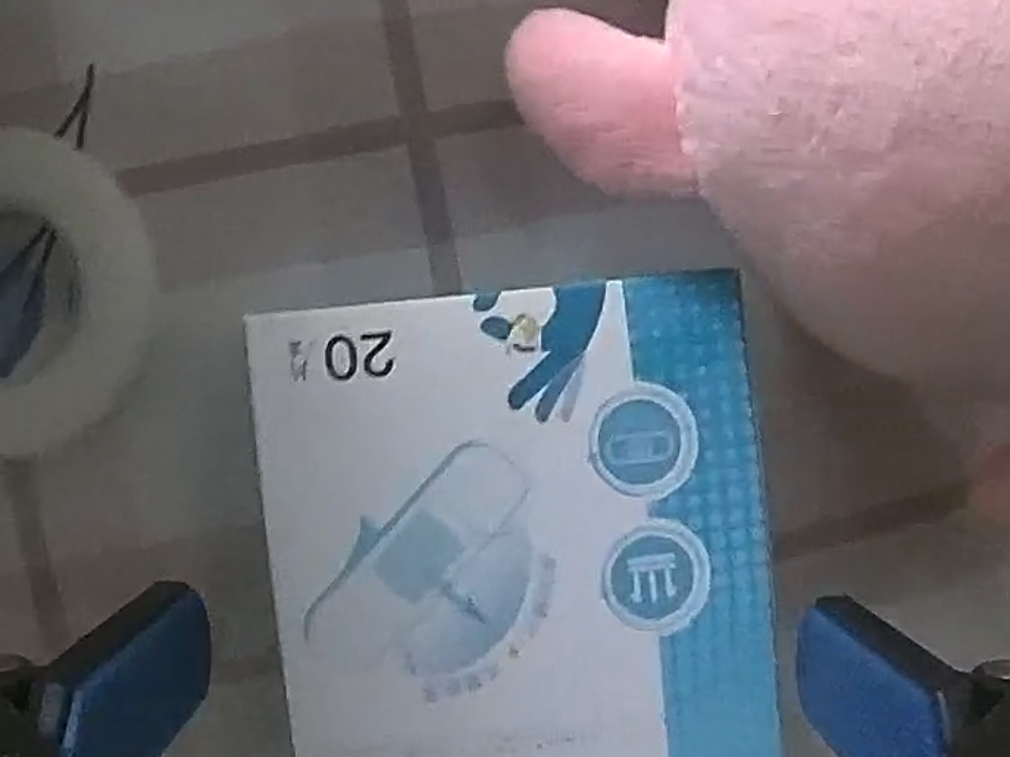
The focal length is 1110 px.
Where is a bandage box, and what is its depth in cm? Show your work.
Pixel: (513, 494)
Endpoints: (281, 644), (771, 595)
Span in the image = sqrt((771 - 281)^2 + (644 - 595)^2) = 492 px
True span: about 5.6 cm
Distance from the camera = focal length * true span / span in the image = 1110 * 5.6 / 492 = 12.6 cm
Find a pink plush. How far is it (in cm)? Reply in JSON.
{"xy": [971, 83], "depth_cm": 11.0}
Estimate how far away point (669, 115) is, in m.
0.13
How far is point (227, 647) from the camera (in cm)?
15.5
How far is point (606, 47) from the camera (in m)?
0.14
